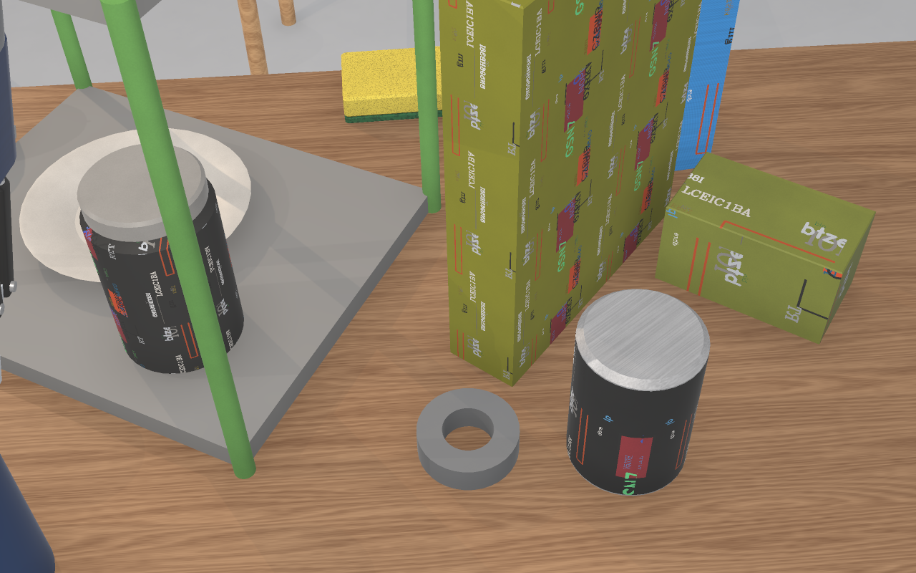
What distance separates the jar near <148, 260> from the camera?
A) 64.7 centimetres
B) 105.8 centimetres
A
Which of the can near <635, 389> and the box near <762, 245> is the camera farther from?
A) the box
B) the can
A
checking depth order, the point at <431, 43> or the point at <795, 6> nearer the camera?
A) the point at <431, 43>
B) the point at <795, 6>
A
